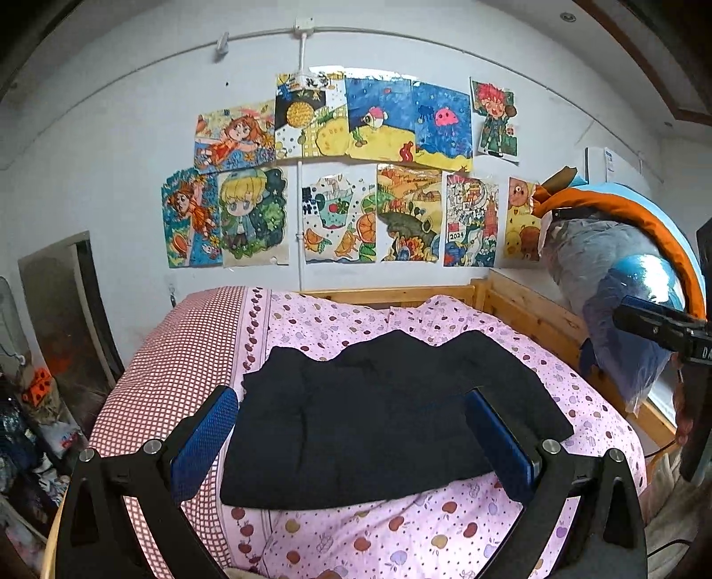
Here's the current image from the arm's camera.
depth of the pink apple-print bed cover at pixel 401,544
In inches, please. About 8.7 inches.
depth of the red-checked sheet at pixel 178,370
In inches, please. About 16.4 inches.
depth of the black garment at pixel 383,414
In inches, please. About 12.7 inches.
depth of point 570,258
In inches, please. About 20.8 inches.
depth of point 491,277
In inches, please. About 40.1 inches.
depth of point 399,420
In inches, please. About 12.3 inches.
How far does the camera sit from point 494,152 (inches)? Roughly 34.9 inches.
